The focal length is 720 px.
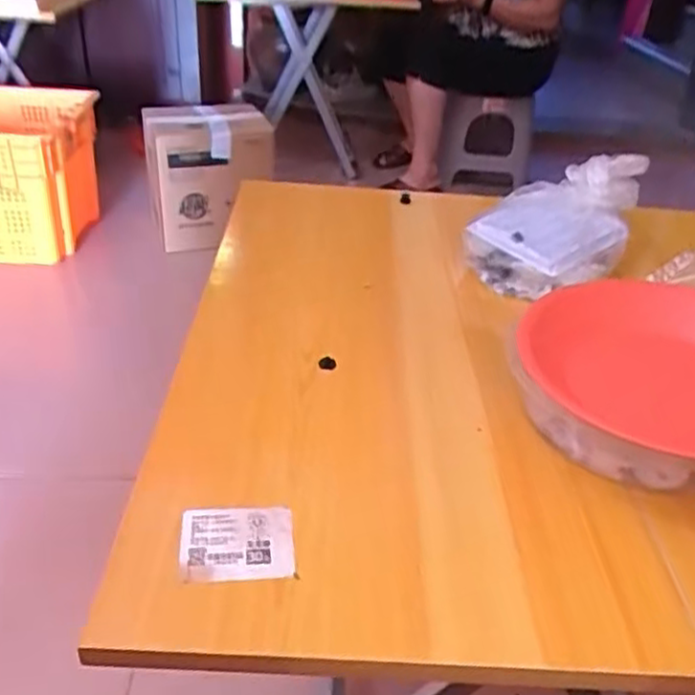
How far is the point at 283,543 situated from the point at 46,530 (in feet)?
4.634

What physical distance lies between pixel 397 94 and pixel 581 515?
2.181 m

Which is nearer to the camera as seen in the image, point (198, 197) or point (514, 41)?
point (198, 197)

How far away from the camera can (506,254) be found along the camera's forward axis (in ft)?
2.123

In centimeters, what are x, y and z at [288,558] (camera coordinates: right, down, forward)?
(-3.1, 11.2, 38.0)

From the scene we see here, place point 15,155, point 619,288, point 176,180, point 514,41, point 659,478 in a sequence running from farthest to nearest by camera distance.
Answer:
point 514,41 > point 176,180 > point 15,155 > point 619,288 > point 659,478

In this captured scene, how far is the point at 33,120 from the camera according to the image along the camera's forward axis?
1877mm

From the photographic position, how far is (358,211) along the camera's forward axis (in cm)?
86.0

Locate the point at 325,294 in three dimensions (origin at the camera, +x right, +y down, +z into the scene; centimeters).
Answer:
(-3.1, -7.4, 100.4)

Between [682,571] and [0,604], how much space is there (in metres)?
1.656

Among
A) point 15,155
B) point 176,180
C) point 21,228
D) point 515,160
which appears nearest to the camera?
point 15,155

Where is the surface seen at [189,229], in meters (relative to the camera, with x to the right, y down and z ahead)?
(-0.398, -0.297, 1.806)

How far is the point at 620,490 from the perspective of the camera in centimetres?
44.2

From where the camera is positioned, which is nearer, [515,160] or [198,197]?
[198,197]

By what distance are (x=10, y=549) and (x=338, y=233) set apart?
1209 mm

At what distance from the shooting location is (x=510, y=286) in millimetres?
644

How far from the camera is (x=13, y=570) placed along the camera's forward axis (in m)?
1.630

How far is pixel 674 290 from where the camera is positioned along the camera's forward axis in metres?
0.508

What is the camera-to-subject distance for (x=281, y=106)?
277.2 cm

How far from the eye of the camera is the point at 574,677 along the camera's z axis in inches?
13.37

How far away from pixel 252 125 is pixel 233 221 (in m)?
1.098

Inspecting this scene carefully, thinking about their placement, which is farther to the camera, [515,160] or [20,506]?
[515,160]

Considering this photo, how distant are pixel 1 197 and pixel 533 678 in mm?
1508
